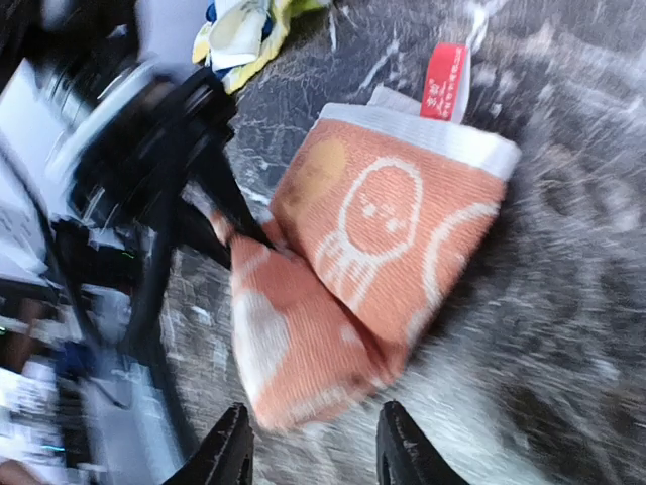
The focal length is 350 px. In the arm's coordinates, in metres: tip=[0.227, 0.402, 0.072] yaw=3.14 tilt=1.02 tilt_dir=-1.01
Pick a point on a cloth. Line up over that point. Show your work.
Cloth: at (389, 196)
Where the gripper would land: (408, 398)
Offset right in the image: about 0.010 m (measured in the arm's xy plane; from this camera angle, the point appears left of the landing spot)
Offset up in the image: about 0.084 m
Image right, in the arm's axes = (cos(yaw), sin(yaw)) = (cos(3.14), sin(3.14)) = (-1.000, 0.002)
Image up, in the arm's axes = (-sin(yaw), cos(yaw)) = (-0.002, -1.000)
Move = offset right * image right + offset up * image up = 0.010 * (-1.000, 0.002) + 0.084 * (-0.002, -1.000) = (-0.010, -0.084) m
Target = tip + move = (0.227, 0.402) + (-0.010, -0.084) = (0.217, 0.318) m
Length of the move = sqrt((-0.010)^2 + (-0.084)^2) = 0.085 m
Lined up before the move (within 0.02 m)? 0.085 >= 0.02, so no
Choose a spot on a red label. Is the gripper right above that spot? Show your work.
Red label: at (442, 75)
Where the gripper would land: (408, 398)
Offset right in the image: about 0.046 m
Offset up in the image: about 0.139 m
Image right, in the arm's axes = (cos(yaw), sin(yaw)) = (cos(3.14), sin(3.14)) = (-1.000, 0.002)
Image up, in the arm's axes = (-sin(yaw), cos(yaw)) = (-0.002, -1.000)
Move = offset right * image right + offset up * image up = 0.046 * (-1.000, 0.002) + 0.139 * (-0.002, -1.000) = (-0.046, -0.139) m
Target = tip + move = (0.227, 0.402) + (-0.046, -0.139) = (0.181, 0.263) m
Length of the move = sqrt((-0.046)^2 + (-0.139)^2) = 0.146 m
Lined up (within 0.02 m)? 0.146 >= 0.02, so no
